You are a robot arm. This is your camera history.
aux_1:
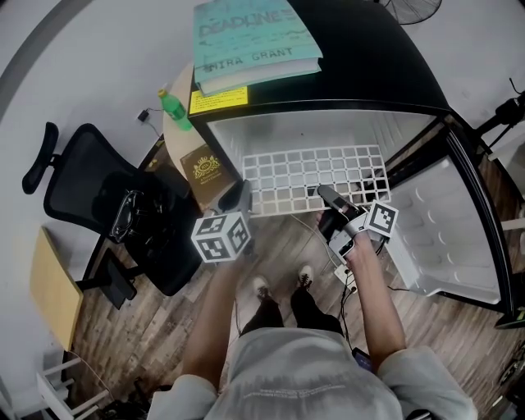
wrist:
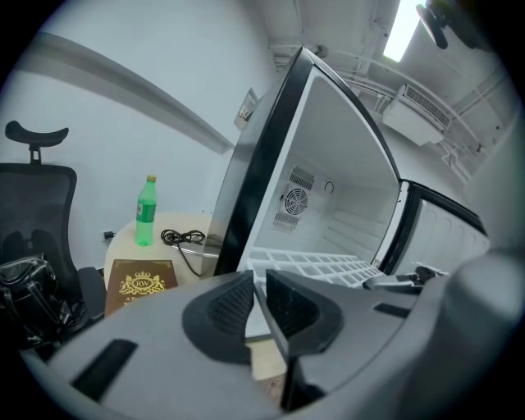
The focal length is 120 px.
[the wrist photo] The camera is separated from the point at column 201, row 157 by 123cm.
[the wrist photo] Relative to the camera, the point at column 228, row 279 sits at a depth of 7cm.
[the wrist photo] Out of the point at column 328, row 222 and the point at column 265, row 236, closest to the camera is the point at column 265, row 236.
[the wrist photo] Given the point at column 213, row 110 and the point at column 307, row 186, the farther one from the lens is the point at column 213, row 110.
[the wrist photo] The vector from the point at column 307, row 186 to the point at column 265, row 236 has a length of 21cm.
